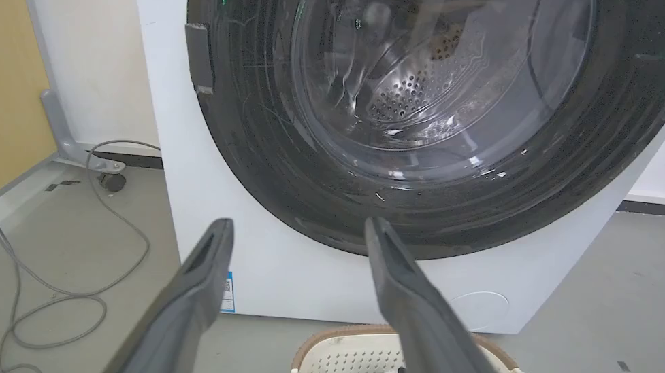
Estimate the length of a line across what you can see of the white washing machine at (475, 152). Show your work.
Physical size ≈ 59.8 cm
Edge pixels: (162, 152), (653, 152)
Apparent size = 653 - 162 = 491 px
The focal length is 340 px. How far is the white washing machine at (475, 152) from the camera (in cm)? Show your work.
Distance from the camera = focal length · physical size / apparent size = 340 · 59.8 / 491 = 41.4 cm
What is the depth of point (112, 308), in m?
0.636
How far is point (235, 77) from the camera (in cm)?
33.1
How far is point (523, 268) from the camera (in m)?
0.507
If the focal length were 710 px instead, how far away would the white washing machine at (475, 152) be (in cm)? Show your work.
Distance from the camera = focal length · physical size / apparent size = 710 · 59.8 / 491 = 86.5 cm
